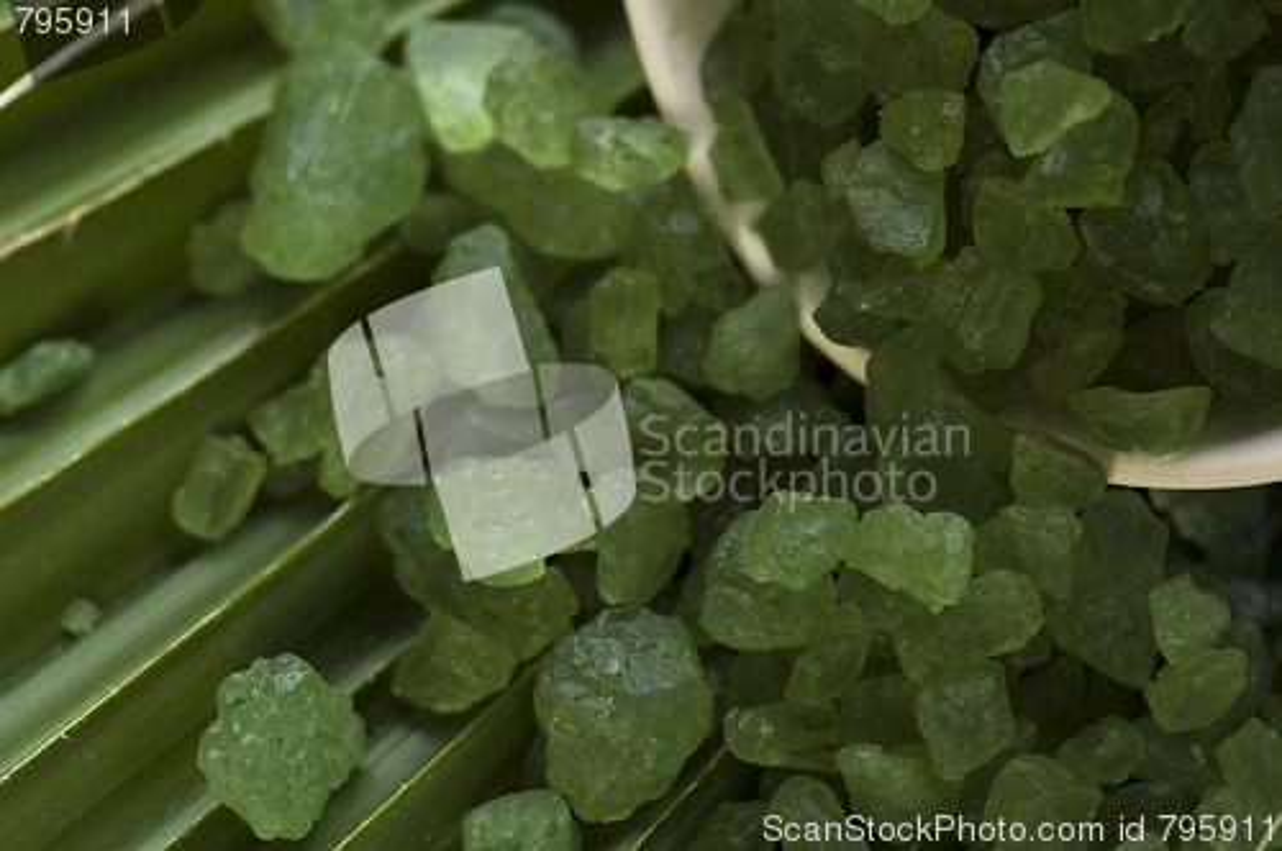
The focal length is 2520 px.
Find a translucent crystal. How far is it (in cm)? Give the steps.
Location: (334, 162)
Opposite edges: (291, 278), (373, 55)
Size in the image = √((373 - 291)² + (278 - 55)²) = 238 px
True size ≈ 1.2 cm
Distance from the camera = focal length · true size / size in the image = 2520 · 1.2 / 238 = 12.7 cm
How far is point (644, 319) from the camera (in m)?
0.125
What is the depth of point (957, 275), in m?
0.117
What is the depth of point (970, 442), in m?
0.119
